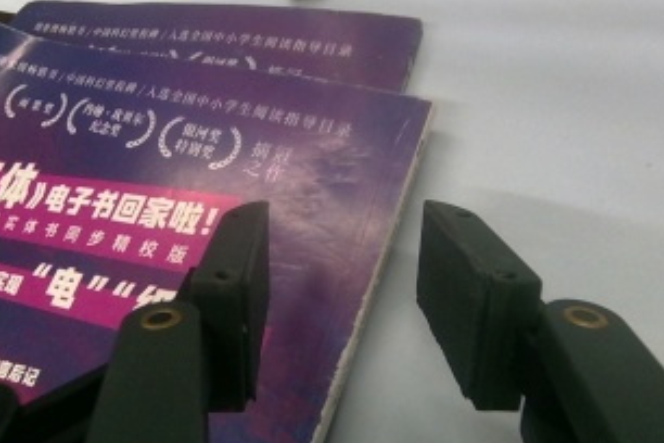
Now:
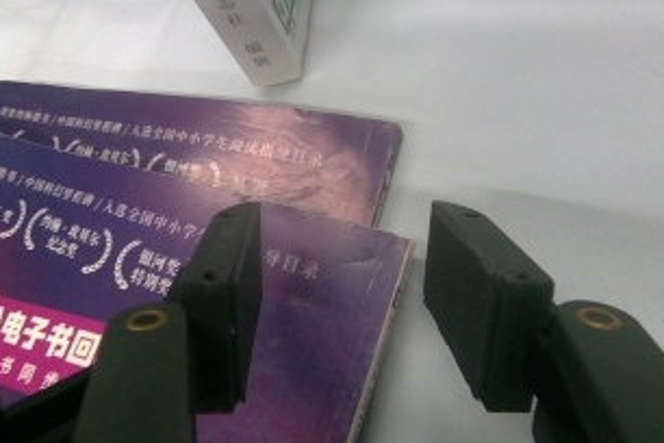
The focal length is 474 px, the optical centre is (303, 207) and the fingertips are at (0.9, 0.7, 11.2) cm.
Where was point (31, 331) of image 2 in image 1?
[76, 199]
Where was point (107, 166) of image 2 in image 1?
[148, 59]
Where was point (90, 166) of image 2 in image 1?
[131, 60]
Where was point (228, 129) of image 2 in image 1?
[263, 29]
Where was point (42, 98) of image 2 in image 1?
[77, 14]
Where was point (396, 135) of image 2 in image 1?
[417, 31]
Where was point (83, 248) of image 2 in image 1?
[127, 127]
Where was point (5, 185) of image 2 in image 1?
[46, 82]
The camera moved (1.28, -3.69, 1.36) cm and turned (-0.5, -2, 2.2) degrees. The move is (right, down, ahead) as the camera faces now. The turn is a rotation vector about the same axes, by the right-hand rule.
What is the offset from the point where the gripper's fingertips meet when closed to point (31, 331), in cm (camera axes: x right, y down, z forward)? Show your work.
Match in image 1: (76, 199)
Lens distortion: small
With the camera's turn undone = (76, 199) rotated by (0.5, 2, -2.2) degrees = (96, 203)
Parallax in y = 203 − 331 = -128 px
Pixels from centre = 203 − 207 = -4 px
Depth = (focal length × move down − pixels from centre × move ahead) ÷ parallax = (474 × (-3.69) − (-4) × 1.36) ÷ (-128) = (-1749.06 − (-5.44)) ÷ (-128) = -1743.62 ÷ (-128) = 13.6 cm
Right of the camera = (x − centre x) × depth ÷ focal length = (31 − 303) × 13.6 ÷ 474 = -7.8 cm
Down from the camera = (y − centre y) × depth ÷ focal length = (331 − 207) × 13.6 ÷ 474 = 3.6 cm
Offset = (right, down, depth) − fingertips = (-7.8, 3.6, 13.6) − (0.9, 0.7, 11.2) = (-8.7, 2.9, 2.4) cm
If I closed now, would that point be between the fingertips? no
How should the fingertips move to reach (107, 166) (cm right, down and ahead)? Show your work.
Match in image 1: (148, 59)
Lens distortion: small
With the camera's turn undone = (148, 59) rotated by (0.5, 2, -2.2) degrees = (160, 62)
Parallax in y = 62 − 166 = -104 px
Pixels from centre = 62 − 207 = -145 px
Depth = (focal length × move down − pixels from centre × move ahead) ÷ parallax = (474 × (-3.69) − (-145) × 1.36) ÷ (-104) = (-1749.06 − (-197.2)) ÷ (-104) = -1551.86 ÷ (-104) = 14.9 cm
Right of the camera = (x − centre x) × depth ÷ focal length = (107 − 303) × 14.9 ÷ 474 = -6.2 cm
Down from the camera = (y − centre y) × depth ÷ focal length = (166 − 207) × 14.9 ÷ 474 = -1.3 cm
Offset = (right, down, depth) − fingertips = (-6.2, -1.3, 14.9) − (0.9, 0.7, 11.2) = (-7.1, -2.0, 3.7) cm
If I closed now, would that point be between the fingertips? no
